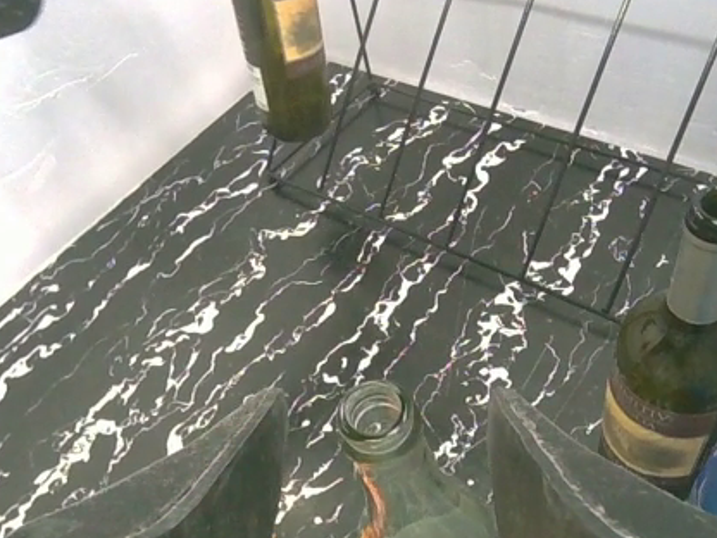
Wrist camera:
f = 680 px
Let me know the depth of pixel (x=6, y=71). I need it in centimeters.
Approx. 75.2 cm.
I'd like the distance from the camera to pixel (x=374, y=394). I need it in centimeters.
Approx. 24.8 cm.
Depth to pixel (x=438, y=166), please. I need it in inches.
Approx. 30.5 in.
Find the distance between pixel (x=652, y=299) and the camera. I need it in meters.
Approx. 0.360 m.
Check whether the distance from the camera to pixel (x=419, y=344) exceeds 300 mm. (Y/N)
Y.
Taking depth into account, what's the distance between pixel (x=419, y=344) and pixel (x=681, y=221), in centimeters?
Approx. 28.6 cm.
